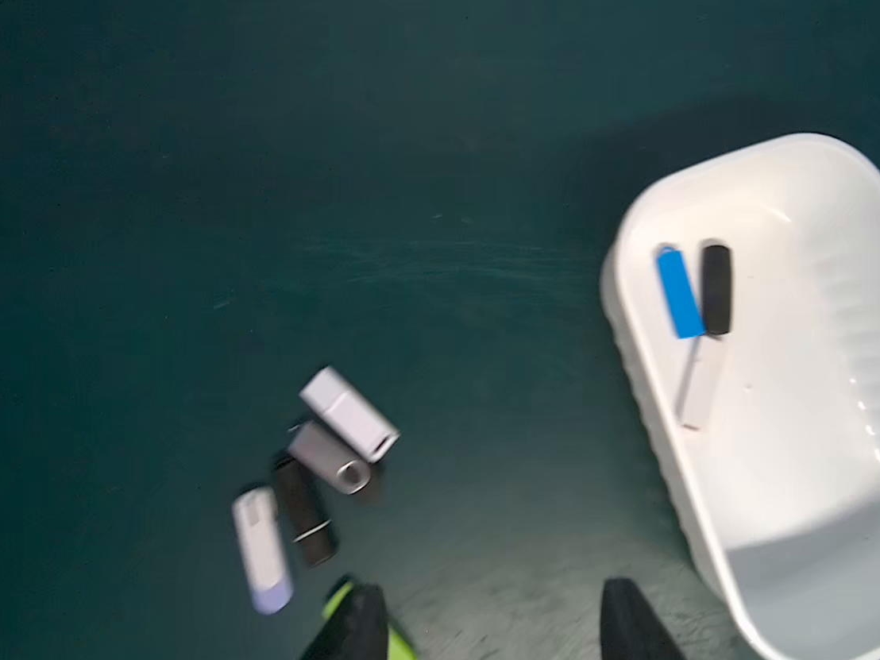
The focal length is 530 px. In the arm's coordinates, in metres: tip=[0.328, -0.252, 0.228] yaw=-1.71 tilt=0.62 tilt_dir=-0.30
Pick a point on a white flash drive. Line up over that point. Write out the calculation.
White flash drive: at (333, 400)
Where the gripper would land: (456, 416)
Offset right in the image ≈ -0.067 m
Offset up in the image ≈ 0.010 m
Image right, in the arm's axes = (cos(yaw), sin(yaw)) = (cos(-1.71), sin(-1.71)) = (-0.139, -0.990)
Image up, in the arm's axes = (-sin(yaw), cos(yaw)) = (0.990, -0.139)
Move = offset right × image right + offset up × image up = -0.067 × (-0.139, -0.990) + 0.010 × (0.990, -0.139) = (0.019, 0.065) m
New position = tip + move = (0.328, -0.252) + (0.019, 0.065) = (0.347, -0.187) m
Distance to move = √(0.019² + 0.065²) = 0.068 m
Lined up before the move (within 0.02 m)? 0.068 ≥ 0.02, so no
